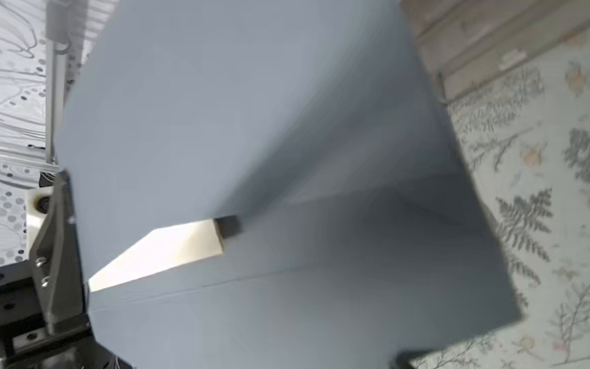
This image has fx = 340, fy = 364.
Seen from the camera, the spot at column 507, row 191 lies further off than the spot at column 231, row 69 by about 24 cm.
The spot at column 580, row 226 is at a depth of 30 cm.
The range from the camera to the spot at column 570, row 206 is 31 cm.
From the camera's viewpoint, the closer of the spot at column 572, row 23 and the spot at column 456, row 87 is the spot at column 572, row 23.
